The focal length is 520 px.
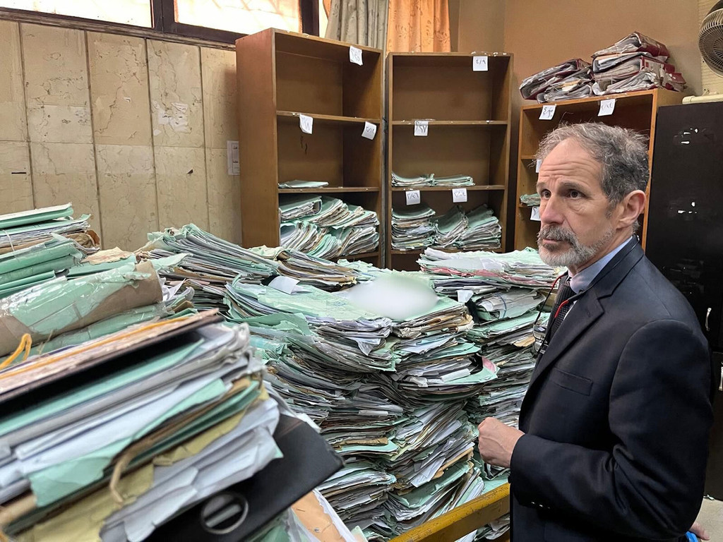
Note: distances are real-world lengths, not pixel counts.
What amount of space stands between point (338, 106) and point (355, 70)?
0.82 ft

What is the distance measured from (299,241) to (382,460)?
154cm

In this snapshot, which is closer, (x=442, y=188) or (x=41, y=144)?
(x=41, y=144)

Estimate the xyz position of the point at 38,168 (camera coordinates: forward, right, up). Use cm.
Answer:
(238, -149, 47)

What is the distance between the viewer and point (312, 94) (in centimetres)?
321

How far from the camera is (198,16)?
282cm

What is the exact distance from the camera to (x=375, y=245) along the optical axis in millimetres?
3195

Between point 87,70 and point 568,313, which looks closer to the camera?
point 568,313

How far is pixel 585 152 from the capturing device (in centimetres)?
115

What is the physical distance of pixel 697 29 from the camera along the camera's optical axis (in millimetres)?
2939

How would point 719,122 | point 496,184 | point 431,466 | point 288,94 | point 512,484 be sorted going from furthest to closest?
point 496,184 → point 288,94 → point 719,122 → point 431,466 → point 512,484

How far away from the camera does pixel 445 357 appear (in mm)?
1443

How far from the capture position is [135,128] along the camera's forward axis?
8.61 ft

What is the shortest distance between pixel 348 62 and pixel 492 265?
2118 mm

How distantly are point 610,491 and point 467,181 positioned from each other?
2756 mm

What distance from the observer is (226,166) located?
9.65ft

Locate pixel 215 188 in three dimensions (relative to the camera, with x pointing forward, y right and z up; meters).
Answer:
(2.92, -0.83, 0.47)

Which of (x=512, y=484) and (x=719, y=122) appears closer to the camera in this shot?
(x=512, y=484)

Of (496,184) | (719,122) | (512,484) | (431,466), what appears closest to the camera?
(512,484)

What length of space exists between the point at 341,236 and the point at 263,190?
20.1 inches

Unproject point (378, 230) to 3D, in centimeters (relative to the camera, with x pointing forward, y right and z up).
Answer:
(323, 10, 25)

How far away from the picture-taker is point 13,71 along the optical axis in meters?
2.28

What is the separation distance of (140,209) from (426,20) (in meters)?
2.43
